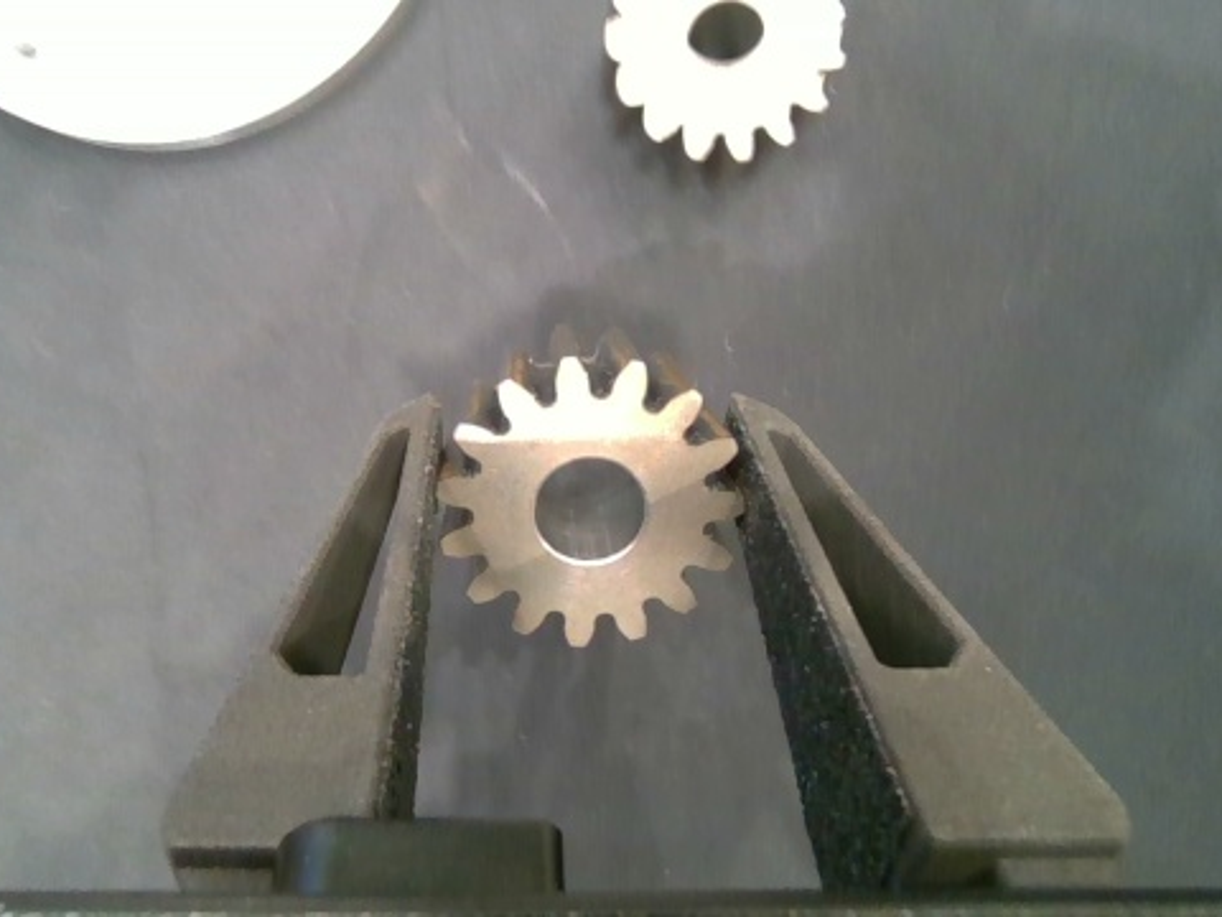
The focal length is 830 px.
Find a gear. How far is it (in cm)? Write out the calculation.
Position in the image: (729, 62)
Edge pixels: (617, 81), (823, 81)
Apparent size = 823 − 617 = 206 px
True size ≈ 3.6 cm
Depth = focal length × true size / apparent size = 830 × 3.6 / 206 = 14.5 cm
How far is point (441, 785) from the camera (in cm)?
19.7
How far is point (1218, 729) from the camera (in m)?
0.180
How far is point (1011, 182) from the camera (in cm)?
16.8
